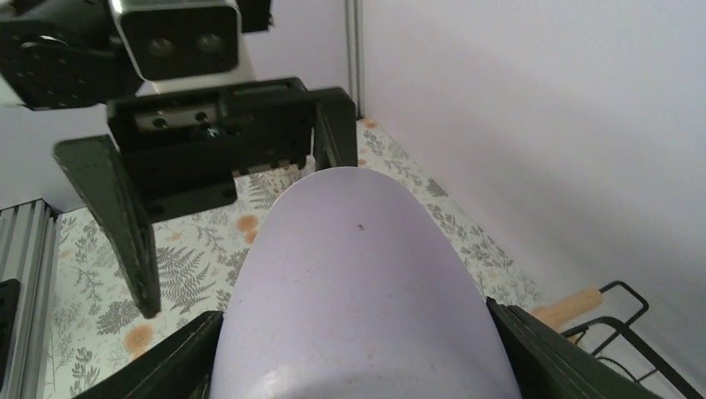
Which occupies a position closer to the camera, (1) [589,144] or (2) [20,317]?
(1) [589,144]

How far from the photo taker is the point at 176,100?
0.584ft

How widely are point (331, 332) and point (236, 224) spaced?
652 millimetres

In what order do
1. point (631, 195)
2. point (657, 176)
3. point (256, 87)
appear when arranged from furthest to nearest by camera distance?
point (631, 195), point (657, 176), point (256, 87)

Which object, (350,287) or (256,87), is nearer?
(350,287)

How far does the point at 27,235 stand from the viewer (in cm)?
67.1

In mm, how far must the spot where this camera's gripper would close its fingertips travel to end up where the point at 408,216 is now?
33

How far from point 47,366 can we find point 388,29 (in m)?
0.79

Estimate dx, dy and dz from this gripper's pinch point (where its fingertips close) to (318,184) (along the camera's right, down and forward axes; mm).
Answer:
(-14, -40, 21)

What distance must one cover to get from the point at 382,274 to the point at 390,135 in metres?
0.81

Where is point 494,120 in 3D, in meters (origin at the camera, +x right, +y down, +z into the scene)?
(0.209, -0.123, 0.534)

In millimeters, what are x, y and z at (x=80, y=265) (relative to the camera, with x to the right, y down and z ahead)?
(-482, 110, 622)

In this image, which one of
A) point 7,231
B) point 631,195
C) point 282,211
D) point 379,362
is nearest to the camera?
point 379,362

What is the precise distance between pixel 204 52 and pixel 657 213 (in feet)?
1.45

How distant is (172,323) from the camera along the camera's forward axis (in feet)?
1.77

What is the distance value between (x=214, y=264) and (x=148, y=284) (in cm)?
50.6

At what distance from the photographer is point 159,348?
0.07m

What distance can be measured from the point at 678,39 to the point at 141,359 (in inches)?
17.00

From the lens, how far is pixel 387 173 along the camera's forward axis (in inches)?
30.14

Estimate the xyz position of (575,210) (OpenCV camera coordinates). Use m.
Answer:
(0.285, 0.010, 0.457)

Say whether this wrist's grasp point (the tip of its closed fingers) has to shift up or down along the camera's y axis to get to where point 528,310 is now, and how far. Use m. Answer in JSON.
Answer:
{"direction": "down", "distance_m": 0.129}

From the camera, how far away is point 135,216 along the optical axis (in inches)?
6.07

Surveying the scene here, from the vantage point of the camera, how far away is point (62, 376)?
49.1cm

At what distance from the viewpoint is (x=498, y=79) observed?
49.8 cm

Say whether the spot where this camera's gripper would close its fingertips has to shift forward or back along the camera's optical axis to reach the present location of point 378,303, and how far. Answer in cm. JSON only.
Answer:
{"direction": "back", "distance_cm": 2.8}

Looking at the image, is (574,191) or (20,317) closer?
(574,191)

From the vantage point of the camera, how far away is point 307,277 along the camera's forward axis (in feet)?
0.24
